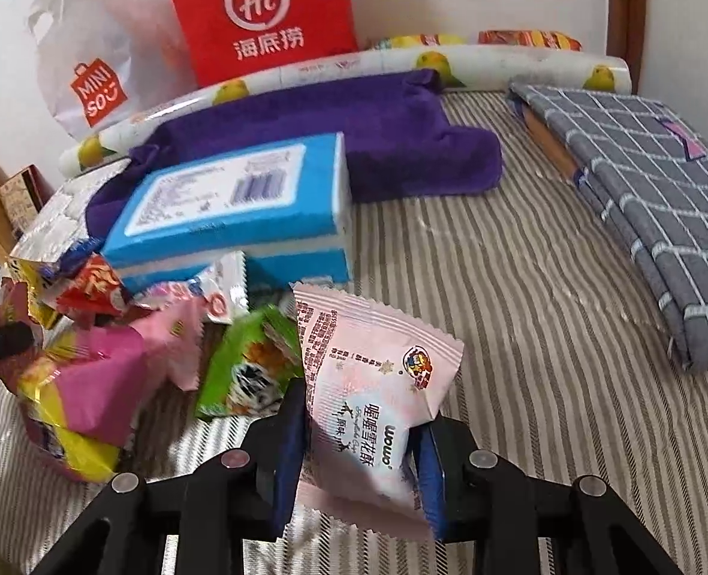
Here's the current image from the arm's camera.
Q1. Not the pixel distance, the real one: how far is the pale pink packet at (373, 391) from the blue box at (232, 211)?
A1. Best guess: 5.4 inches.

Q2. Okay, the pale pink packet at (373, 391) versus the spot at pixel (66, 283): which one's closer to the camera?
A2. The pale pink packet at (373, 391) is in front.

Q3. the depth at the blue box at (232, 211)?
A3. That's 7.4 inches.

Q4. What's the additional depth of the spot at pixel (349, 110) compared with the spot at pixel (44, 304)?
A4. Approximately 5.9 inches.

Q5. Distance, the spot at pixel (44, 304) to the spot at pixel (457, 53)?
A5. I'd say 20.1 inches.

